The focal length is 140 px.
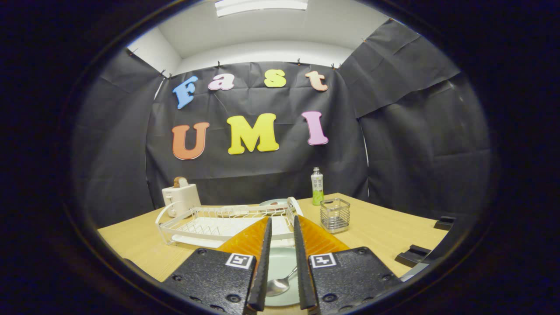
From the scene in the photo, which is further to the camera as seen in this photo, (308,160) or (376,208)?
(308,160)

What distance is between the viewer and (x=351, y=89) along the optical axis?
1.010 m

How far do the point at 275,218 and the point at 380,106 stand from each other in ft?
3.379

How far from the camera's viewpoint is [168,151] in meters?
0.769

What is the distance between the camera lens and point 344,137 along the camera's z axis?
3.289 feet

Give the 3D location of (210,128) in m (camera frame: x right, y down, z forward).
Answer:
(-0.507, -0.259, 0.858)

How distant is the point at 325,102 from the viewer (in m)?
1.011

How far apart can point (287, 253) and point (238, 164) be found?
2.422 feet

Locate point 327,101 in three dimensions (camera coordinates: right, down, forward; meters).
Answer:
(0.350, -0.557, 1.011)

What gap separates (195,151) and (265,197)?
601mm

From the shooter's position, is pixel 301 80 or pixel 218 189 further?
pixel 301 80

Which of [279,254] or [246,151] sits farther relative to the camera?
[246,151]

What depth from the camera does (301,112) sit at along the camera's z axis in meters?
0.990

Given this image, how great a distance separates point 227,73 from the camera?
35.38 inches

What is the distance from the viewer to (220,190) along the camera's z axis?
842 mm

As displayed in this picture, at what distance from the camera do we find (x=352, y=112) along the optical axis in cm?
103.5

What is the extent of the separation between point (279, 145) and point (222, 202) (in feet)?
1.940

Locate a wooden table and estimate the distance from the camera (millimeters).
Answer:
[384, 232], 254 millimeters

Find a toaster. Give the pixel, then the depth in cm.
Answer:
(180, 198), 47.4 cm
